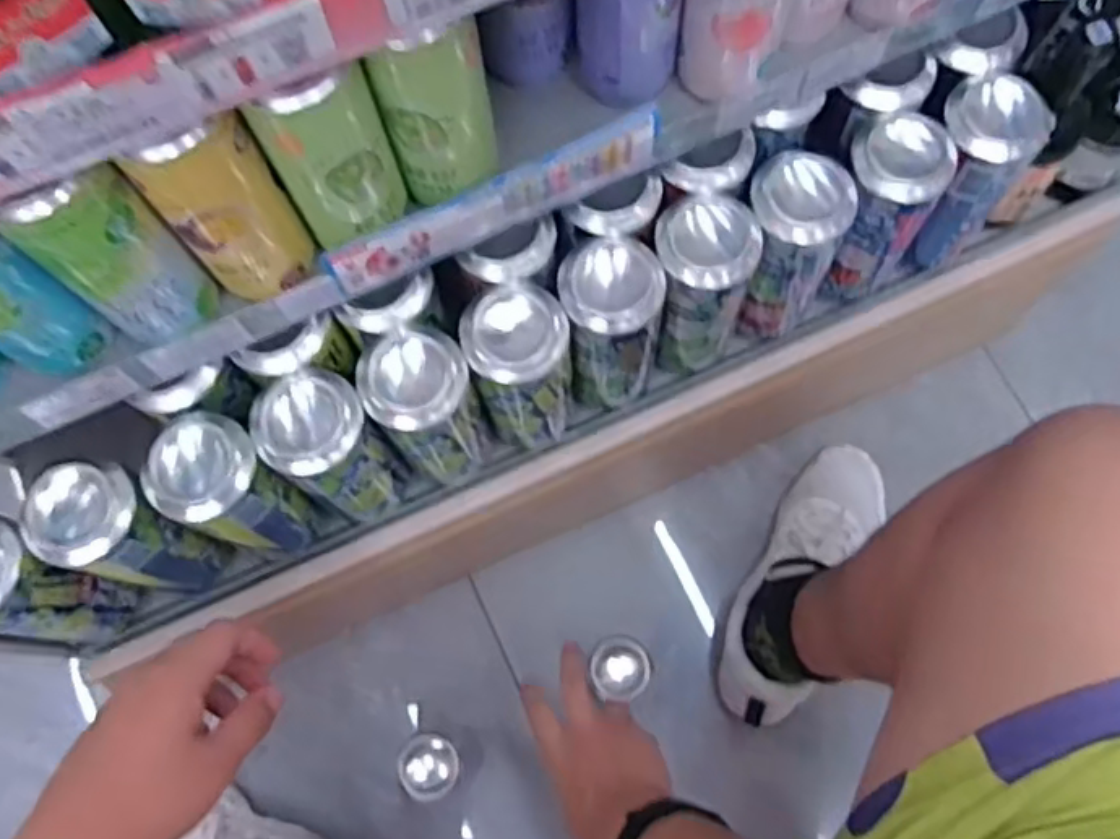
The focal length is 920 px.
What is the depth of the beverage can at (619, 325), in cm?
61.7
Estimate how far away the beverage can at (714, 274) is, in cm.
63.0
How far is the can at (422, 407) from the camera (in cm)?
60.3
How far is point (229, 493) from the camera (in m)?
0.559
